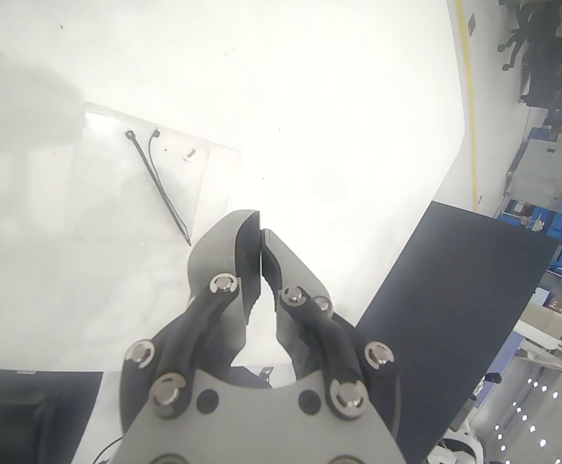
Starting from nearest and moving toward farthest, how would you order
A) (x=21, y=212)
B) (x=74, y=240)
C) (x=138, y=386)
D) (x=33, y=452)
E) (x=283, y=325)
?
(x=138, y=386) < (x=283, y=325) < (x=21, y=212) < (x=74, y=240) < (x=33, y=452)

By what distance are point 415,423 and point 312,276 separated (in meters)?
0.77

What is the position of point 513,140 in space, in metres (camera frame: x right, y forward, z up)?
(3.930, 4.072, 1.547)

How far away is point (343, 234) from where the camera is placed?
375mm

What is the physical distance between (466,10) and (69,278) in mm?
2649

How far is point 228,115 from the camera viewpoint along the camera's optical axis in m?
0.19

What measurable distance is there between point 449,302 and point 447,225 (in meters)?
0.24

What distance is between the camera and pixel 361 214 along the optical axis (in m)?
0.39

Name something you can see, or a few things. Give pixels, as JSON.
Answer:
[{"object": "zip tie", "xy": [158, 185]}, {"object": "clear stand", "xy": [200, 181]}]

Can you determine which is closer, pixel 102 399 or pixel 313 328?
pixel 313 328

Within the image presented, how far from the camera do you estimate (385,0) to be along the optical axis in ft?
0.83

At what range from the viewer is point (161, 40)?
5.70 inches

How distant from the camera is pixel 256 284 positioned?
12.1 cm

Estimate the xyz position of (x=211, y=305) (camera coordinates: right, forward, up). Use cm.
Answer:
(-2.4, 8.2, -2.6)

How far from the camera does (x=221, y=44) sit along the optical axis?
16.9cm

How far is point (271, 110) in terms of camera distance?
0.22 metres

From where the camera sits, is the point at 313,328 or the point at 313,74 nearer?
the point at 313,328

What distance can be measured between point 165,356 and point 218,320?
0.068 ft
